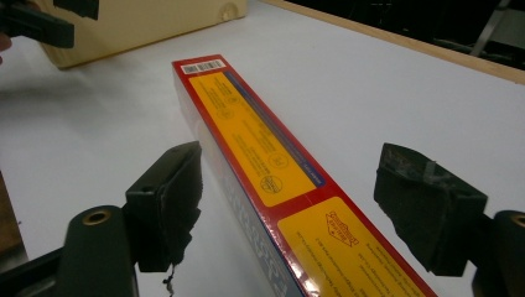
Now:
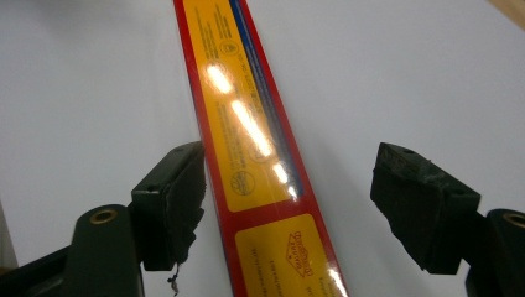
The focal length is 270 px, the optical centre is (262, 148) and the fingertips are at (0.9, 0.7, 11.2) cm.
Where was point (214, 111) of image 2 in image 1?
[232, 140]
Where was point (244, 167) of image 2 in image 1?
[269, 173]
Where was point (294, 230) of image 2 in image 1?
[328, 211]
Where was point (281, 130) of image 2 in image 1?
[291, 143]
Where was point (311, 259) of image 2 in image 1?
[352, 230]
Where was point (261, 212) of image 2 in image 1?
[294, 202]
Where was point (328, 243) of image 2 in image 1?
[363, 216]
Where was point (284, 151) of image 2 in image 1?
[298, 156]
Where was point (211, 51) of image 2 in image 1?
[218, 104]
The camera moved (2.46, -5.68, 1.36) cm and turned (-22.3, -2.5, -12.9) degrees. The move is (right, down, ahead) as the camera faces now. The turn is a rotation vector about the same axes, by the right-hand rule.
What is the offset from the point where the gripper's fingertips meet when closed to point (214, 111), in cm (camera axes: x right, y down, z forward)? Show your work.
In image 1: (232, 140)
Lens distortion: small
Corrected for the turn = (232, 140) rotated by (22.3, 2.5, 12.9) degrees = (257, 23)
Shift in y = 23 - 111 = -88 px
Pixels from centre = 23 - 148 = -125 px
Depth = (focal length × move down - pixels from centre × move ahead) / shift = (270 × (-5.68) - (-125) × 1.36) / (-88) = (-1533.6 - (-170)) / (-88) = -1363.6 / (-88) = 15.5 cm
Right of the camera = (x - centre x) × depth / focal length = (214 - 262) × 15.5 / 270 = -2.8 cm
Down from the camera = (y - centre y) × depth / focal length = (111 - 148) × 15.5 / 270 = -2.1 cm
From the fingertips = (right, down, depth) - fingertips = (-2.8, -2.1, 15.5) - (0.9, 0.7, 11.2) = (-3.7, -2.8, 4.3) cm
Between the fingers? no
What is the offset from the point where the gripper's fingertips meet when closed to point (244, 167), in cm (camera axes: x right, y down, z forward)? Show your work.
In image 1: (269, 173)
Lens distortion: small
Corrected for the turn = (269, 173) rotated by (22.3, 2.5, 12.9) degrees = (288, 69)
Shift in y = 69 - 167 = -98 px
Pixels from centre = 69 - 148 = -79 px
Depth = (focal length × move down - pixels from centre × move ahead) / shift = (270 × (-5.68) - (-79) × 1.36) / (-98) = (-1533.6 - (-107.44)) / (-98) = -1426.16 / (-98) = 14.6 cm
Right of the camera = (x - centre x) × depth / focal length = (244 - 262) × 14.6 / 270 = -1.0 cm
Down from the camera = (y - centre y) × depth / focal length = (167 - 148) × 14.6 / 270 = 1.0 cm
From the fingertips = (right, down, depth) - fingertips = (-1.0, 1.0, 14.6) - (0.9, 0.7, 11.2) = (-1.9, 0.3, 3.4) cm
Between the fingers? no
